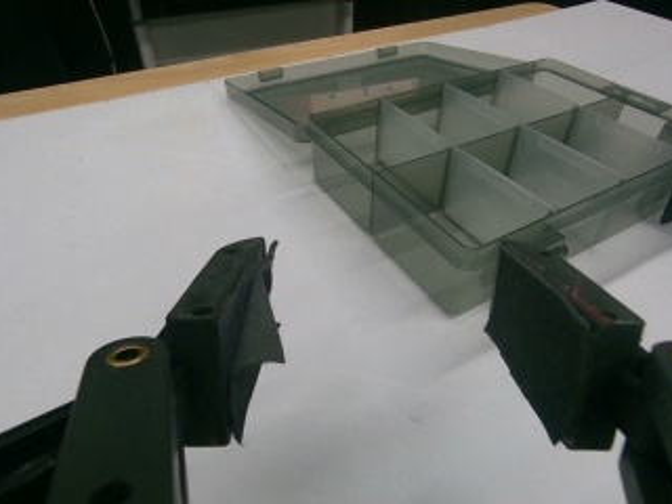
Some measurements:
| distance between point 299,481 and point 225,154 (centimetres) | 21.4 |
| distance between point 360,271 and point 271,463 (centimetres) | 9.7 |
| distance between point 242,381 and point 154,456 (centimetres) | 3.4 |
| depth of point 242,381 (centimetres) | 8.4 |
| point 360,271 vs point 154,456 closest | point 154,456 |
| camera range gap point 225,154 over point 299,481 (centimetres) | 15.1 |
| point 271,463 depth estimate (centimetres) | 15.2 |
